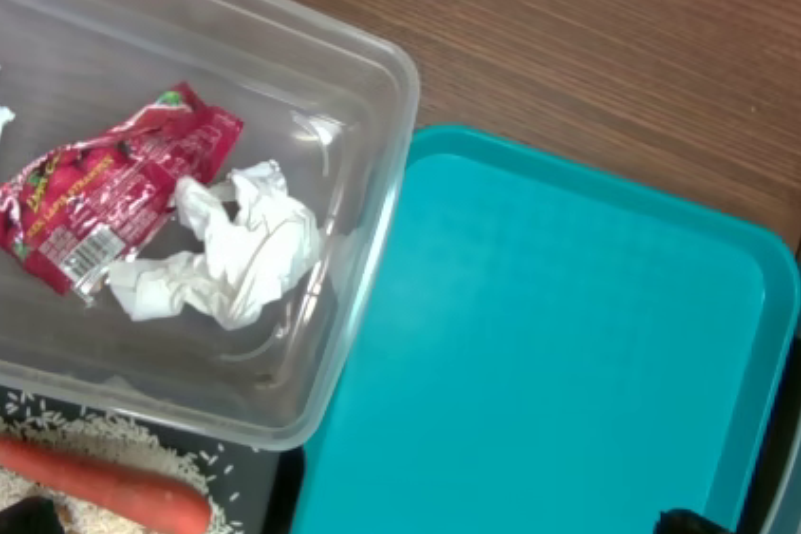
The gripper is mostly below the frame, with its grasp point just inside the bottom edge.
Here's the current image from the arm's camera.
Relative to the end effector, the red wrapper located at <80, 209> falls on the left.
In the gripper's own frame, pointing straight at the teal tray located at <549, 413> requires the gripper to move down.
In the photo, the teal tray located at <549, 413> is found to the right of the gripper.
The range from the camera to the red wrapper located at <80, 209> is 32.3 cm.
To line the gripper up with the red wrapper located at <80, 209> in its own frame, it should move 14.6 cm to the left and 2.1 cm down.
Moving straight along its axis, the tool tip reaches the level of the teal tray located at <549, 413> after 26.1 cm.
